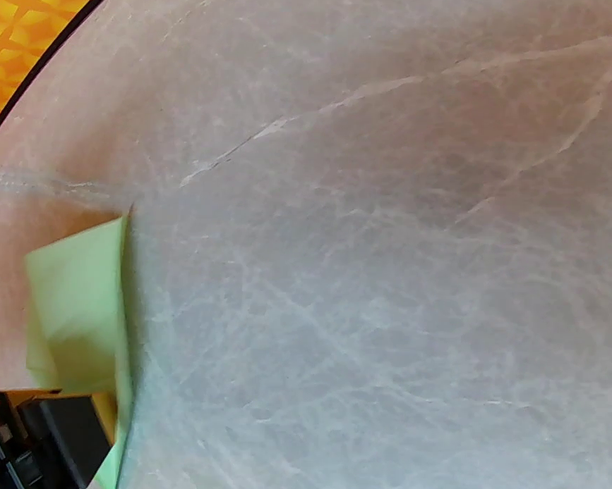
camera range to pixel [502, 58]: 0.167 m.
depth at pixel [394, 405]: 0.178 m.
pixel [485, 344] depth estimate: 0.161 m.
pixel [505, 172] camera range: 0.163 m.
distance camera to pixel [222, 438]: 0.230 m.
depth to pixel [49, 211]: 0.379 m.
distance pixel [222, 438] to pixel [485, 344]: 0.144 m.
